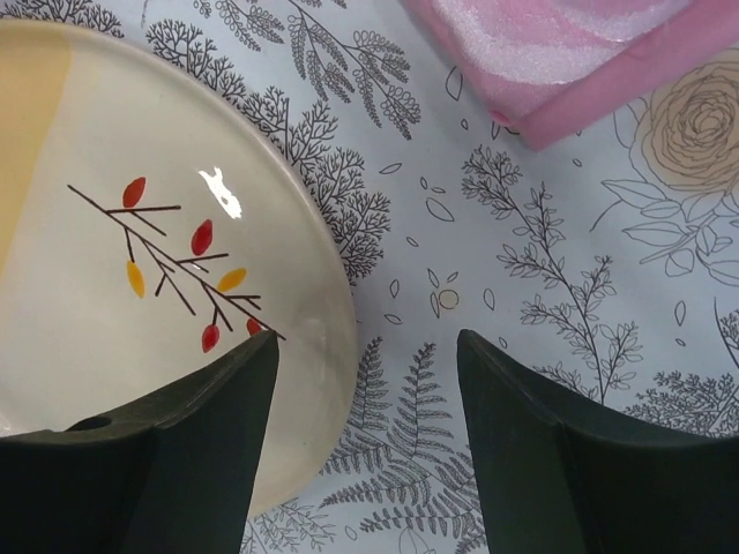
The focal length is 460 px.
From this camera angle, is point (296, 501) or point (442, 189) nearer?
point (442, 189)

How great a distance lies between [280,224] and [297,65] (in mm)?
50

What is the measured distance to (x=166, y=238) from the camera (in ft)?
0.527

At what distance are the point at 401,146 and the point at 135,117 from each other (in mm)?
87

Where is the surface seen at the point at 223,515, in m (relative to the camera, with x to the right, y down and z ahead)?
(-0.031, 0.049, 0.094)

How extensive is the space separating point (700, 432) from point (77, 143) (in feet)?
0.799

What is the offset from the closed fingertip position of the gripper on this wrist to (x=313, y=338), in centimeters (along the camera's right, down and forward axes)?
(-1.9, 0.2, 1.8)

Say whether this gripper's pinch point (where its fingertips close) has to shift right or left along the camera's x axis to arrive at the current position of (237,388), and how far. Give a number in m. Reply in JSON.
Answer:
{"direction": "left", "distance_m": 0.029}

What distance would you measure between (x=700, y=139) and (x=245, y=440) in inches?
5.91

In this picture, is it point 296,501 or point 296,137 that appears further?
point 296,501

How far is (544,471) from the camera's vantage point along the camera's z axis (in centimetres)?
7.3

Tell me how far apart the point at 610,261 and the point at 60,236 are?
19.6 cm

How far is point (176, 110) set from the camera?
14.4cm

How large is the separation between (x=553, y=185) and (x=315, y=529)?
7.32 inches

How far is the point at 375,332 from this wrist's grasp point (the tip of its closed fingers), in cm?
2.1

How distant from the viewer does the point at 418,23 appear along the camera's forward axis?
130 mm

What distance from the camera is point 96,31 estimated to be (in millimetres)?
138

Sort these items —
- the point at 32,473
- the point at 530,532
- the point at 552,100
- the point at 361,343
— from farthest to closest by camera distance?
the point at 361,343 > the point at 552,100 > the point at 530,532 > the point at 32,473

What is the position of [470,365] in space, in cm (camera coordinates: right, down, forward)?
(2.8, 2.3, 12.5)

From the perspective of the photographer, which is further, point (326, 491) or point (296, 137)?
point (326, 491)

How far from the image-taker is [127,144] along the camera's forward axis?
150 millimetres

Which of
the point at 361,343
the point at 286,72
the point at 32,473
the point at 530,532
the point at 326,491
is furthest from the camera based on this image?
the point at 326,491

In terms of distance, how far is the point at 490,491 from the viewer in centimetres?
10.6

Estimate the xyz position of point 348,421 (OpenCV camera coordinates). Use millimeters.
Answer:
(-9, 58, 188)

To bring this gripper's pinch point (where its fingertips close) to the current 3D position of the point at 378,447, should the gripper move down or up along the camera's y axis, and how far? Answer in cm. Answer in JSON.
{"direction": "down", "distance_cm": 5.0}

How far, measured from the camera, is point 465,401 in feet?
0.434

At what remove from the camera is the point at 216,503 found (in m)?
0.090
